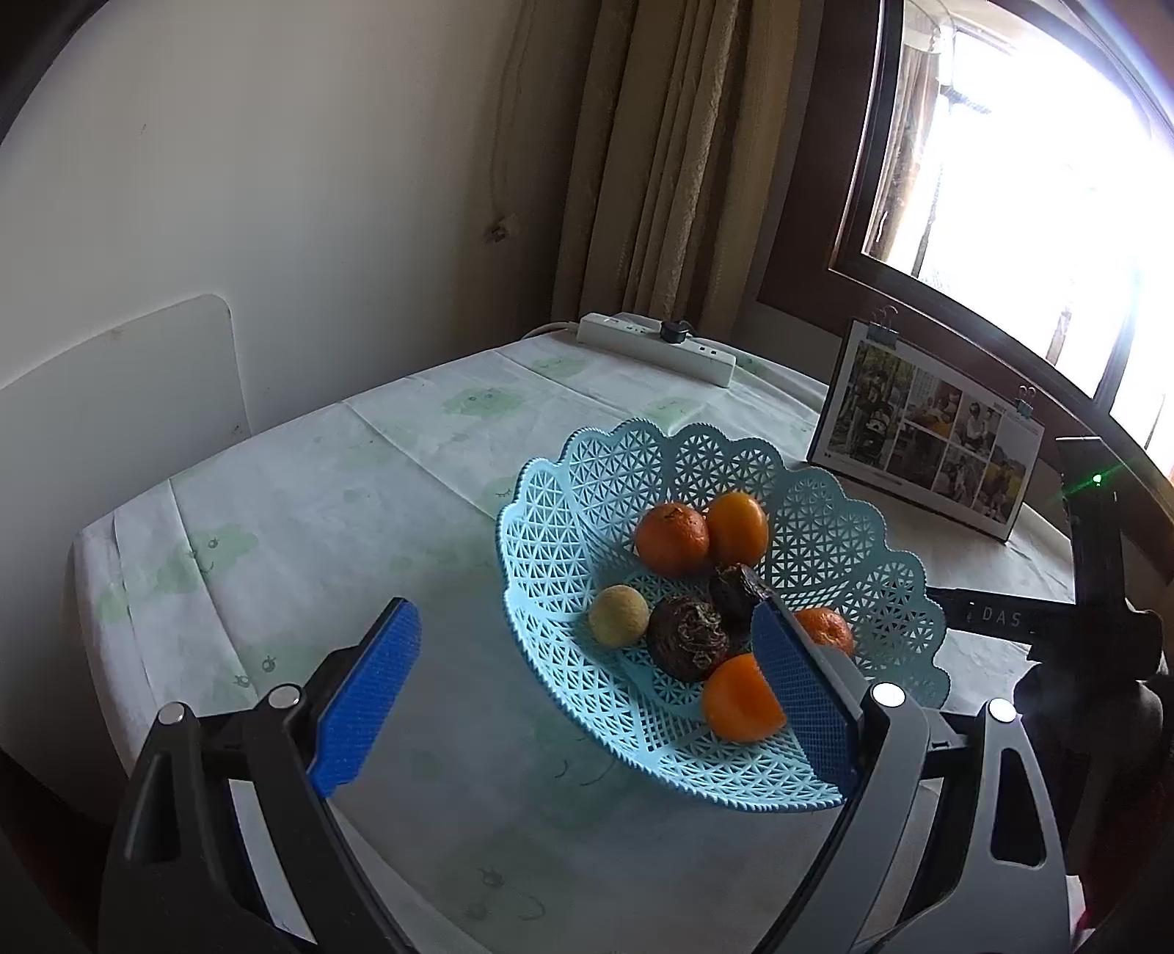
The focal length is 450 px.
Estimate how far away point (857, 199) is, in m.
0.660
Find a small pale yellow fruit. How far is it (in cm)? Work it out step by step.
Location: (618, 615)
Endpoints: (595, 640), (641, 594)
Size in the image = √((641 − 595)² + (640 − 594)²) = 65 px
Real size ≈ 2.8 cm
Distance = focal length × real size ÷ size in the image = 450 × 2.8 ÷ 65 = 19.4 cm
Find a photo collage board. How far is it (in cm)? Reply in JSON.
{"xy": [929, 434], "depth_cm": 34.2}
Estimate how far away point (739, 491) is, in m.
0.262
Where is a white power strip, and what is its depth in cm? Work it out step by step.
Location: (654, 346)
Endpoints: (579, 322), (732, 369)
Size in the image = √((732 − 579)² + (369 − 322)²) = 160 px
Real size ≈ 18.5 cm
Distance = focal length × real size ÷ size in the image = 450 × 18.5 ÷ 160 = 52.0 cm
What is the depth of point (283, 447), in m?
0.262
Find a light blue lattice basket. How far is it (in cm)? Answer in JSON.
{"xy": [588, 470], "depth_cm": 23.1}
